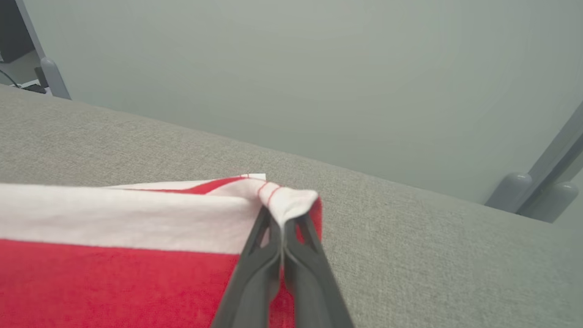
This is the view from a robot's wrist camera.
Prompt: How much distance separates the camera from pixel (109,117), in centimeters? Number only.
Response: 26.8

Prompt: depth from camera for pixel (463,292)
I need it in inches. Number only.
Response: 5.9

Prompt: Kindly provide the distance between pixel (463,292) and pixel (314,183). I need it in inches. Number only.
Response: 4.2

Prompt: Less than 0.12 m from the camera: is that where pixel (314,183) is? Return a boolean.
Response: False

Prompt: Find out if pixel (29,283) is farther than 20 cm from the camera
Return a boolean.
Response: False

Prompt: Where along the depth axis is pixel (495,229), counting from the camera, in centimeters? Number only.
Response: 19.1

